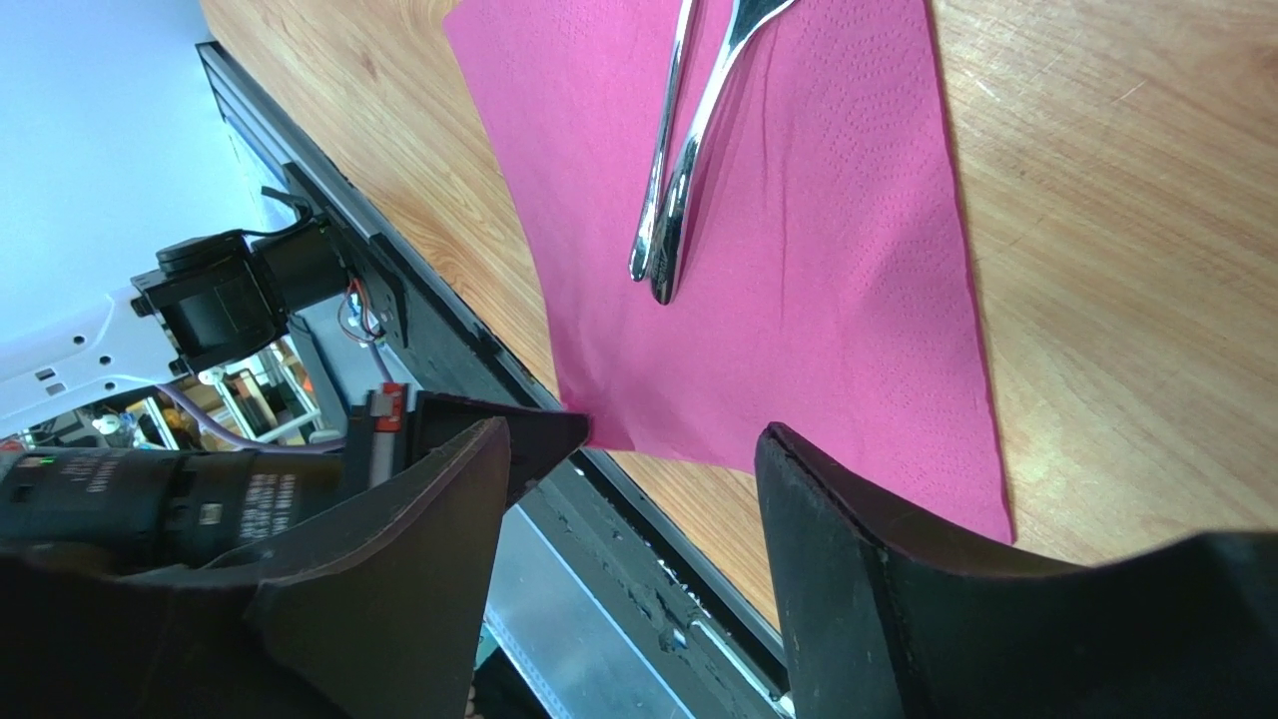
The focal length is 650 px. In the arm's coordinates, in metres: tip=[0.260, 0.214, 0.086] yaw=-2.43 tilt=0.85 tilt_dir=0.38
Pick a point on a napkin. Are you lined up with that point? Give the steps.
Napkin: at (814, 336)
Going straight down, the gripper lands at: (814, 313)
Error right in the picture ≈ 0.001 m
Error up in the picture ≈ -0.008 m
Picture right, in the arm's axes = (cos(yaw), sin(yaw)) = (cos(-2.43), sin(-2.43)) = (-0.757, -0.653)
Picture up, in the arm's axes = (-sin(yaw), cos(yaw)) = (0.653, -0.757)
Move = error right · picture right + error up · picture up = 0.001 · (-0.757, -0.653) + (-0.008) · (0.653, -0.757) = (-0.006, 0.005) m
Target = tip + move = (0.260, 0.214) + (-0.006, 0.005) = (0.254, 0.219) m
Distance to move = √((-0.006)² + 0.005²) = 0.008 m
Lined up (within 0.02 m)? 0.008 < 0.02, so yes
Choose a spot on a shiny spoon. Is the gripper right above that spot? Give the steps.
Shiny spoon: at (641, 248)
Going straight down, the gripper lands at: (814, 313)
Error right in the picture ≈ -0.073 m
Error up in the picture ≈ -0.005 m (measured in the arm's xy plane; from this camera angle, the point appears above the landing spot)
Picture right, in the arm's axes = (cos(yaw), sin(yaw)) = (cos(-2.43), sin(-2.43)) = (-0.757, -0.653)
Picture up, in the arm's axes = (-sin(yaw), cos(yaw)) = (0.653, -0.757)
Move = error right · picture right + error up · picture up = -0.073 · (-0.757, -0.653) + (-0.005) · (0.653, -0.757) = (0.052, 0.051) m
Target = tip + move = (0.260, 0.214) + (0.052, 0.051) = (0.312, 0.265) m
Distance to move = √(0.052² + 0.051²) = 0.073 m
Lined up (within 0.02 m)? 0.073 ≥ 0.02, so no
